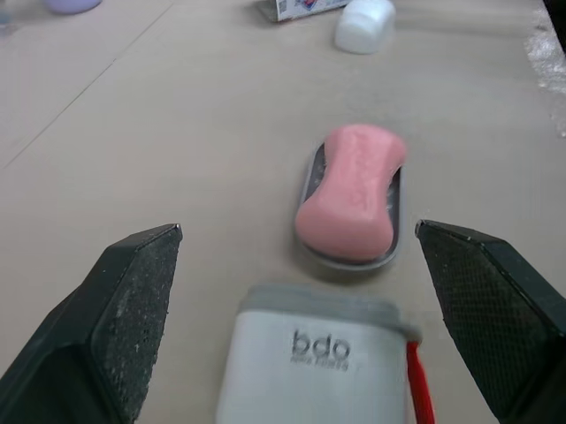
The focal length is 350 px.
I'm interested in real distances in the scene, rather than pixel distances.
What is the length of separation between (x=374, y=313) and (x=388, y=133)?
11.3 cm

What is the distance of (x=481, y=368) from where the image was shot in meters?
0.074

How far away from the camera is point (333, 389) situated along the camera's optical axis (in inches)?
4.16

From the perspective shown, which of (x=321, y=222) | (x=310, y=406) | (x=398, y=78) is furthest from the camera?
(x=398, y=78)

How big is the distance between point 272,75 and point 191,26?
13.7 cm

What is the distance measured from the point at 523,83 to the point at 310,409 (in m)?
0.295

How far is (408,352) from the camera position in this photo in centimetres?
12.1

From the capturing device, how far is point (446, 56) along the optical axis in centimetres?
29.8

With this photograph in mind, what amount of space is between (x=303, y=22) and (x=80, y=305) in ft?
1.173

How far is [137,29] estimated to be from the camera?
36.4cm

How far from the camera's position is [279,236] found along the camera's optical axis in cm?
18.8

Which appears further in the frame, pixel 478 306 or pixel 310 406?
pixel 310 406

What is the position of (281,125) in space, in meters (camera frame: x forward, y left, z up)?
(0.247, 0.001, 0.061)

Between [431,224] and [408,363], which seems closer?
[431,224]

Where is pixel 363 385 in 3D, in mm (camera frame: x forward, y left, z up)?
(106, -25, -54)

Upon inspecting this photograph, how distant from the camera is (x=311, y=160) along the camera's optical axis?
0.217m

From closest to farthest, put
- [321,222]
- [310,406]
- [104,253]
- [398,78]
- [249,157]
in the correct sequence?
[104,253]
[310,406]
[321,222]
[249,157]
[398,78]

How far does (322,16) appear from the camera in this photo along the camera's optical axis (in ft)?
1.152

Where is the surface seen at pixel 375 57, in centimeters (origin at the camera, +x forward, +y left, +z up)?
(30.0, -8.1, 13.4)

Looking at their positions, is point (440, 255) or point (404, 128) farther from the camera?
point (404, 128)

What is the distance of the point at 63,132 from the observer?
25.8 cm

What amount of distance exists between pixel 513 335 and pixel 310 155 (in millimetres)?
175

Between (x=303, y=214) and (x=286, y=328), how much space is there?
2.54 inches
